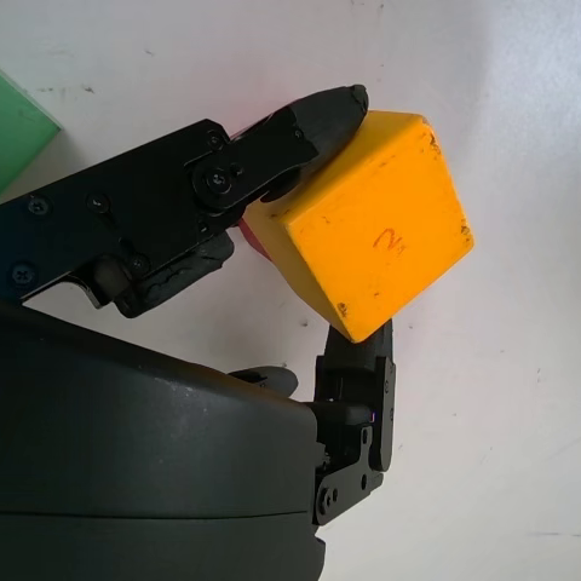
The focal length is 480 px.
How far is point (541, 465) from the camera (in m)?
0.409
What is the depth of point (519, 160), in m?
0.269
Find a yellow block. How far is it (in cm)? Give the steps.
Pixel: (360, 239)
Edges: (291, 284), (445, 165)
Size in pixels = sqrt((445 - 291)**2 + (284 - 165)**2) = 195 px
Real size ~ 5.6 cm
Distance = focal length * real size / size in pixels = 480 * 5.6 / 195 = 13.8 cm
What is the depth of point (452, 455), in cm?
35.1
